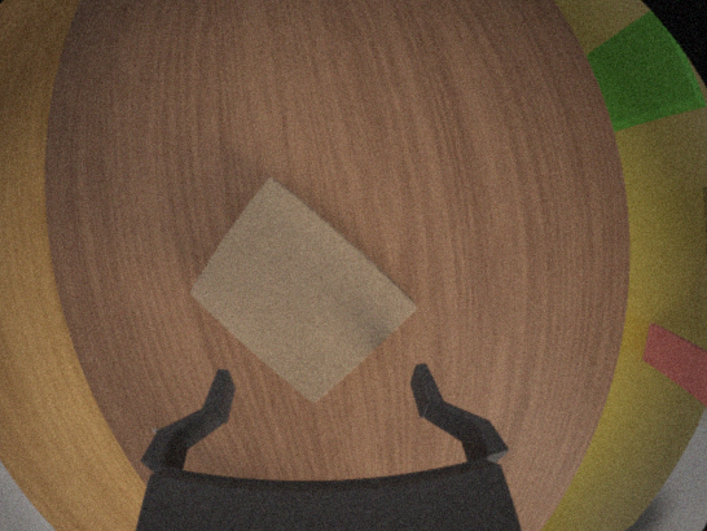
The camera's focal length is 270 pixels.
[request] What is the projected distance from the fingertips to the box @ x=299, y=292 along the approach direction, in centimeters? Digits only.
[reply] 2.8
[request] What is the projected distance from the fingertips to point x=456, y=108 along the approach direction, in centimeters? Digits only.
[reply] 7.3
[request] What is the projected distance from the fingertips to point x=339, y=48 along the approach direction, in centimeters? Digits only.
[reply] 10.0
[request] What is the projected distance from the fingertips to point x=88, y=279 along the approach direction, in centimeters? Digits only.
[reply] 8.8
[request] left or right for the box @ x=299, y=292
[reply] left
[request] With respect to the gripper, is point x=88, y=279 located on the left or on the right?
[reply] left
